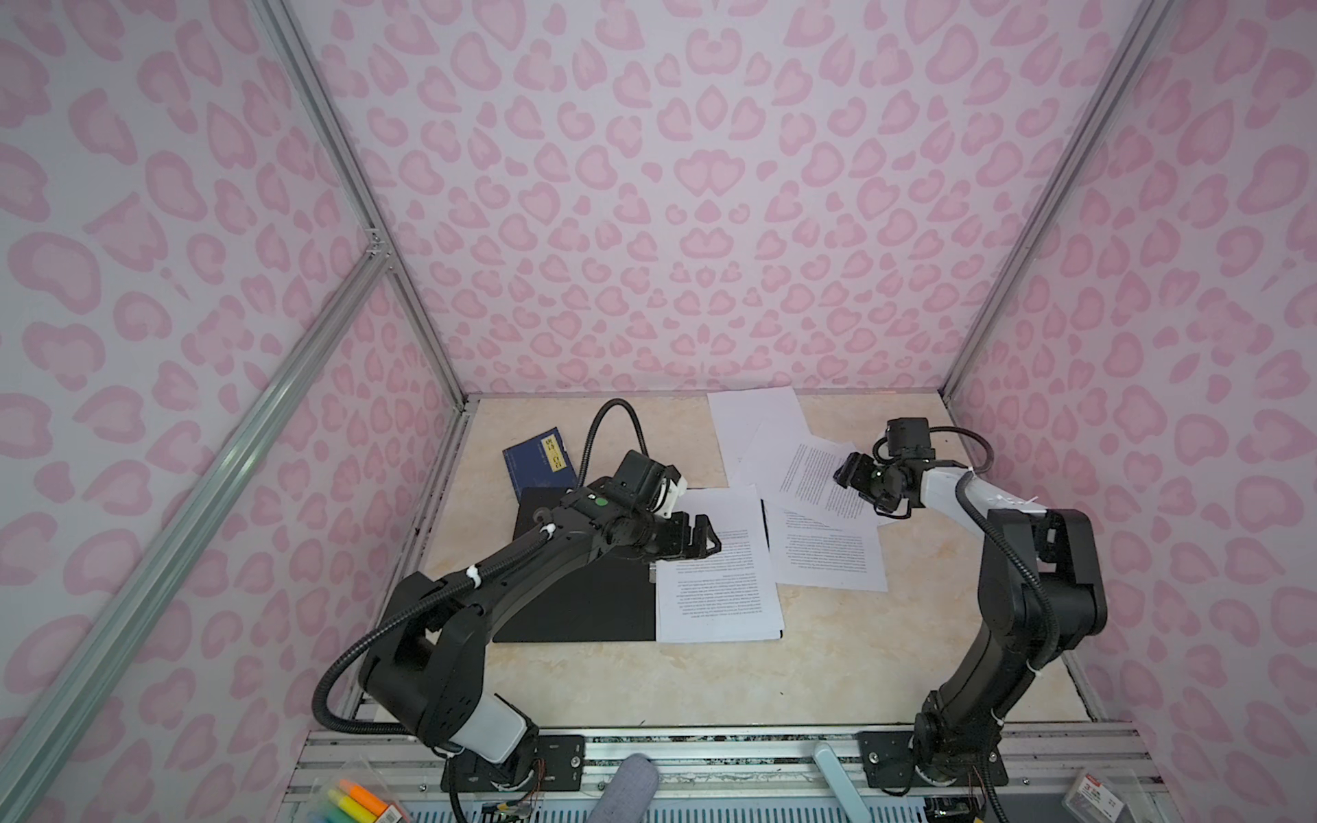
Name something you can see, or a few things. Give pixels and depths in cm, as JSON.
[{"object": "grey foam roller handle", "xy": [631, 792], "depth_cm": 69.8}]
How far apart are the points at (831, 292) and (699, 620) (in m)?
0.700
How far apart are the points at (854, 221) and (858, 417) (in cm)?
44.1
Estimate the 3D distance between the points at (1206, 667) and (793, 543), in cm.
57.3
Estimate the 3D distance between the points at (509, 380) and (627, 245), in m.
0.459
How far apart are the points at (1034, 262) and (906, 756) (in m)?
0.890
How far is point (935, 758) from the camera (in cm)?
68.6
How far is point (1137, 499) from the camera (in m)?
0.781
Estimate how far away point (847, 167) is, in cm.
88.0
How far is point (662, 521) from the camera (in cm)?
75.0
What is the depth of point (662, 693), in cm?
81.7
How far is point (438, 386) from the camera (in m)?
1.198
